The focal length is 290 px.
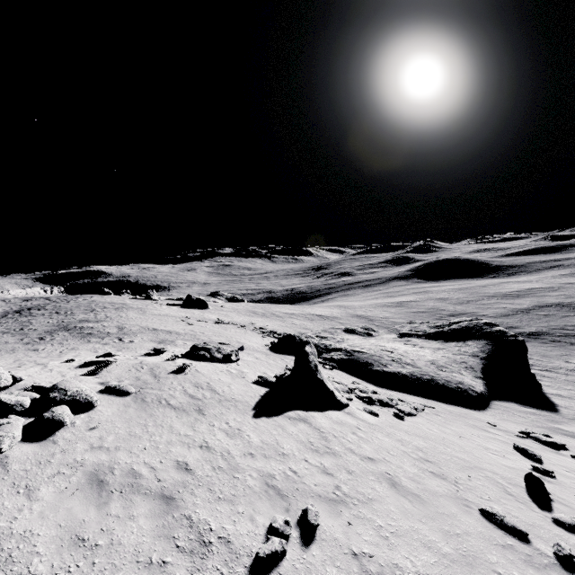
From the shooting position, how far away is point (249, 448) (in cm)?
944

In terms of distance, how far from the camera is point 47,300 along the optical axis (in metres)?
59.9

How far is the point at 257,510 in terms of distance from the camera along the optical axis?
712cm

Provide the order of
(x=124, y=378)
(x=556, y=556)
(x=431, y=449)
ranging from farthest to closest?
(x=124, y=378) → (x=431, y=449) → (x=556, y=556)

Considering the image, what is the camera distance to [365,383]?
23.0 metres

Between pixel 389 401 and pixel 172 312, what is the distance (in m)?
38.4

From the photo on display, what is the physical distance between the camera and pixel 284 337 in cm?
3027

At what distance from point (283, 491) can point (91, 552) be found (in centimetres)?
441

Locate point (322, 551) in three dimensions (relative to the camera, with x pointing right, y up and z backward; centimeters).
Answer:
(79, -587, -640)

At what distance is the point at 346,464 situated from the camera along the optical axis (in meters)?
9.59

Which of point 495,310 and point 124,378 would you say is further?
point 495,310

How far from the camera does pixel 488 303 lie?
6756cm

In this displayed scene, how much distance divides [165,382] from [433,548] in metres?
11.0

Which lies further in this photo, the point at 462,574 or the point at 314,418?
the point at 314,418

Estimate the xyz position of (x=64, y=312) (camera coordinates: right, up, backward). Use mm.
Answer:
(-32834, -3634, -42281)

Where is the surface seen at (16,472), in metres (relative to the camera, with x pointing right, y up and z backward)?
(-6.35, -4.33, -6.74)

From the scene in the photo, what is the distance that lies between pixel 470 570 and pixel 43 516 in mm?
9319

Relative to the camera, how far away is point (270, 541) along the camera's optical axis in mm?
6207

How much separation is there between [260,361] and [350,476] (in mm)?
13001

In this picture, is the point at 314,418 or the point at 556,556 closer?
the point at 556,556

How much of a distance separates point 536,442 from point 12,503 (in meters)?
22.1

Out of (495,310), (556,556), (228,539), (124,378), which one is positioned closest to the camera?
(228,539)

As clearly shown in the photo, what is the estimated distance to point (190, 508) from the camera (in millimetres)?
6750
